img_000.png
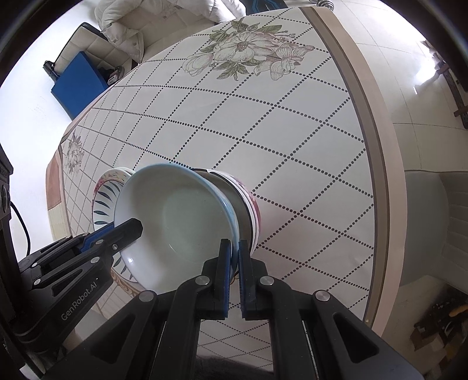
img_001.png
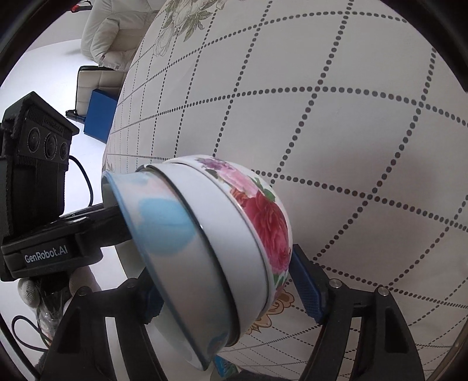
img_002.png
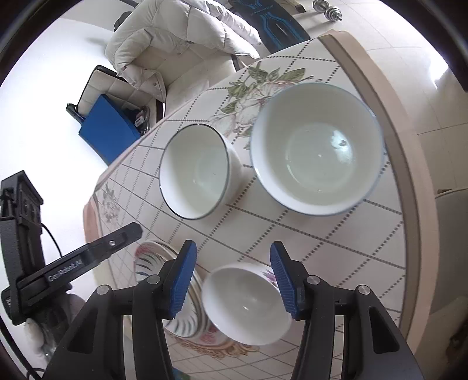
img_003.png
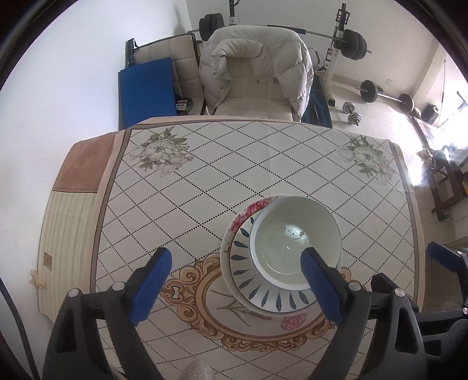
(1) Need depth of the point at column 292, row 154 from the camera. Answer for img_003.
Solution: Around 15 in.
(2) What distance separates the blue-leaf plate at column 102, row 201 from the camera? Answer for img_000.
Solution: I'd estimate 11 in.
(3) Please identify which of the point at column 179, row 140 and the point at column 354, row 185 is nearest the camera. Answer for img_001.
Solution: The point at column 354, row 185.
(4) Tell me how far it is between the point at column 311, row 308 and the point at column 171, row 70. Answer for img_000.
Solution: That's roughly 14 in.
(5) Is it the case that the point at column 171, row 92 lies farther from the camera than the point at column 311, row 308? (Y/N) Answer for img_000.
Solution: Y
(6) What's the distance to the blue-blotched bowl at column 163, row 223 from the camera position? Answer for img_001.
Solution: About 2 in from the camera.
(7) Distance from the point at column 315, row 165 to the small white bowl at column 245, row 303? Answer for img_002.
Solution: My estimate is 8 in.
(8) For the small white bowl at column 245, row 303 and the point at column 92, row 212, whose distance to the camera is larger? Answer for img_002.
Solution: The point at column 92, row 212, it's more distant.
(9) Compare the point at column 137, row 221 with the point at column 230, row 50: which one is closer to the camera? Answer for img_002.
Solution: the point at column 137, row 221
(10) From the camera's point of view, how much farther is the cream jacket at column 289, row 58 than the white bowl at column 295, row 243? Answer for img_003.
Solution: Around 15 in, I think.
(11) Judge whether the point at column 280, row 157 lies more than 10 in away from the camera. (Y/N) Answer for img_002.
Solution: N
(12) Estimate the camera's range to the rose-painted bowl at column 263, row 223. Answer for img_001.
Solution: 3 in.
